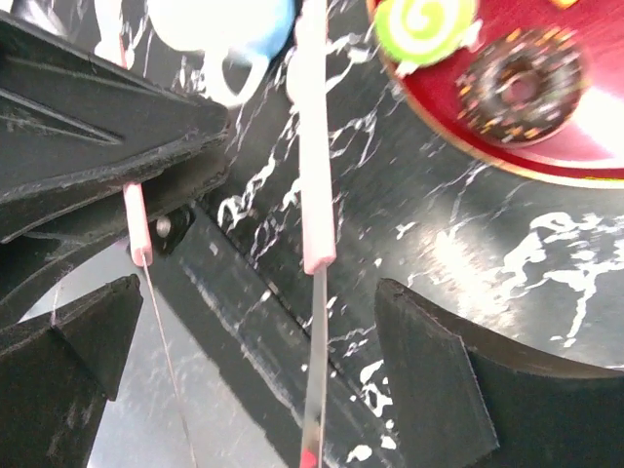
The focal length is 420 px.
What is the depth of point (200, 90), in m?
0.420
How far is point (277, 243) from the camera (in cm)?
39.8
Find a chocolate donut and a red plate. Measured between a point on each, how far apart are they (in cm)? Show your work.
Chocolate donut: pixel (534, 56), depth ≈ 24.4 cm
Red plate: pixel (620, 141), depth ≈ 25.3 cm
Offset across the image ≈ 7.5 cm
Depth offset = 25.3 - 24.4 = 0.9 cm
Straight-line distance = sqrt(offset across the image^2 + depth offset^2) = sqrt(7.5^2 + 0.9^2) = 7.6 cm
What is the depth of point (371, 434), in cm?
37.6
